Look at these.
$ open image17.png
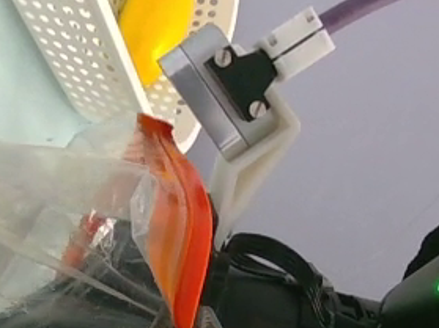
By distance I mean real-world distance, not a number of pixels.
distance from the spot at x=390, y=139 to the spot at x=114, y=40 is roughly 17.5 in
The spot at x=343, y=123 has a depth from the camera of 29.3 in.
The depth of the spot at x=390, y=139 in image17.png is 28.9 in.
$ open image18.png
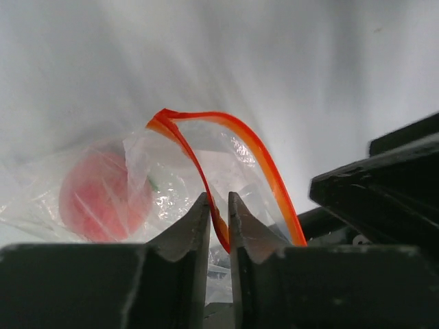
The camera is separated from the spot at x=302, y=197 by 11.6 in.
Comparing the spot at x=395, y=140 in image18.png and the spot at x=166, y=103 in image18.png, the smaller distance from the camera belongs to the spot at x=395, y=140 in image18.png.
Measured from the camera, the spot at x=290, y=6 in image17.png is 29.4 in away.
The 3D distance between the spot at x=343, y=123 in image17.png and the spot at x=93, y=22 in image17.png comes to 17.0 in.
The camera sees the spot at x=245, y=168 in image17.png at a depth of 7.9 in.
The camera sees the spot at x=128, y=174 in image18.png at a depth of 9.9 in.
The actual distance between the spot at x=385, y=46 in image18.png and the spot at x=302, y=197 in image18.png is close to 6.4 in.
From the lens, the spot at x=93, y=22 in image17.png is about 14.9 in away.
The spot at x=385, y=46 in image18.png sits 9.5 in from the camera.
